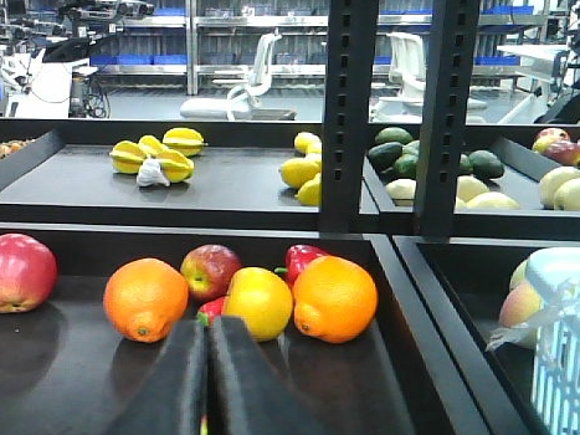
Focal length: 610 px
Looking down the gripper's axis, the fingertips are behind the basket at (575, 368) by 28.0cm.
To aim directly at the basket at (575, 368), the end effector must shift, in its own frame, down.
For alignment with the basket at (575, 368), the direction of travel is right.
